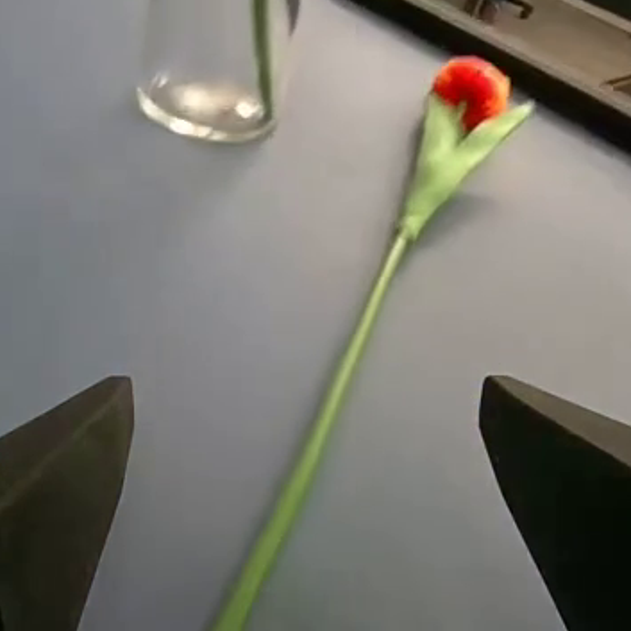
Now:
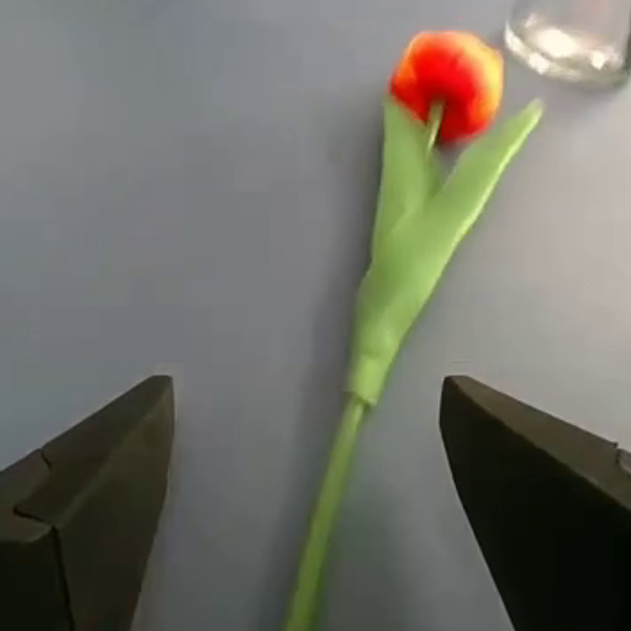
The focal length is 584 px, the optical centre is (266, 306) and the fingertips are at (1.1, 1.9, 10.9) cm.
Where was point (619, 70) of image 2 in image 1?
[261, 121]
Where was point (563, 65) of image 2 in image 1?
[205, 122]
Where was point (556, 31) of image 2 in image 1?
[192, 88]
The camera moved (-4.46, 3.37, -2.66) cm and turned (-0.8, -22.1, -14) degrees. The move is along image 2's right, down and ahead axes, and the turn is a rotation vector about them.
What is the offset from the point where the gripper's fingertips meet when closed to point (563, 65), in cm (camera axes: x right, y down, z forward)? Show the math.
Same point in image 1: (205, 122)
Lens distortion: small
With the camera's turn undone = (205, 122) rotated by (0.8, 22.1, 14) degrees = (484, 122)
Disparity in x = 484 - 563 = -79 px
Pixels from centre = 484 - 266 = 218 px
Depth = (focal length · move right - pixels from centre · move ahead) / disparity = (584 · (-4.46) - 218 · (-2.66)) / (-79) = (-2604.64 - (-579.88)) / (-79) = -2024.76 / (-79) = 25.6 cm
Right of the camera ≈ 13.2 cm
Down from the camera ≈ -10.7 cm
From the fingertips = (right, down, depth) - fingertips = (13.2, -10.7, 25.6) - (1.1, 1.9, 10.9) = (12.1, -12.6, 14.7) cm
Between the fingers? no
